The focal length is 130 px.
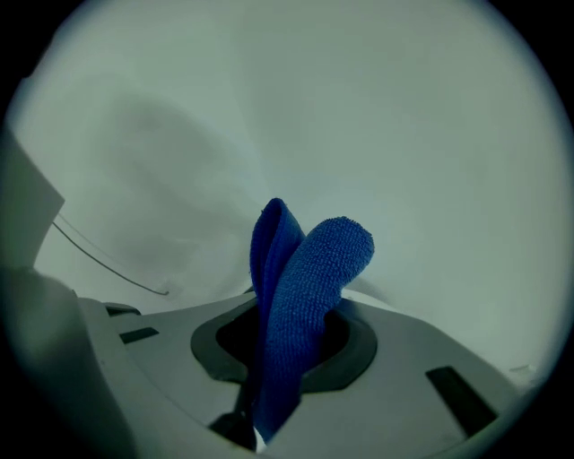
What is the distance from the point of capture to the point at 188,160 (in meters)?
0.348

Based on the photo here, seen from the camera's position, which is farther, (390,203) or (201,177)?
(201,177)

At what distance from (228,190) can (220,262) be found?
31.5cm

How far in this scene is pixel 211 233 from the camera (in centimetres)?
48.8

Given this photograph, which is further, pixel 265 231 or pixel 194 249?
pixel 194 249

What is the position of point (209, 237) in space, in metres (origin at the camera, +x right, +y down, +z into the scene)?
(-0.302, 0.040, 0.488)

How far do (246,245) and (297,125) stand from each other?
52.0 centimetres

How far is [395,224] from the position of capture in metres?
0.263

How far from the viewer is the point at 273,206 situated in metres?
0.099

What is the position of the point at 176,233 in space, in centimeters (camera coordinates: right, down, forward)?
(-38.6, 2.3, 39.7)

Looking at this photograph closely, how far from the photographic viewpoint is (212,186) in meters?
0.429

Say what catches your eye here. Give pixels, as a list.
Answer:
- cloth (300, 297)

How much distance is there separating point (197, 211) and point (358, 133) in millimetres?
516

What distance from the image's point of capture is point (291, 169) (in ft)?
1.323

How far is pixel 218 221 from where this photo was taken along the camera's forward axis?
0.491 metres

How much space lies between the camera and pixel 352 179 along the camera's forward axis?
0.289m

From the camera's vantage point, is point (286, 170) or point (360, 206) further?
point (286, 170)

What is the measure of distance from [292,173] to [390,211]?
11.54 inches
